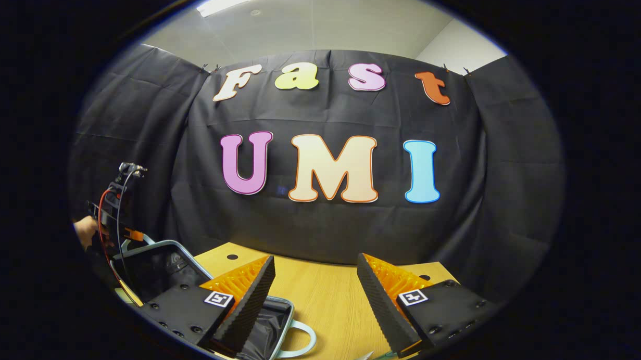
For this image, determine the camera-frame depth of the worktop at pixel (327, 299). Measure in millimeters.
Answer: 433 mm
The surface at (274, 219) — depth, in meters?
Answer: 0.685 m
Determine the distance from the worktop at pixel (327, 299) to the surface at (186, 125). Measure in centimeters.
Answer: 126.6 cm
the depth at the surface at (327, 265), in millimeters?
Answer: 675 mm
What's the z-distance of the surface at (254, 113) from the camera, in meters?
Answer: 0.727 m
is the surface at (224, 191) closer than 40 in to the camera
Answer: yes
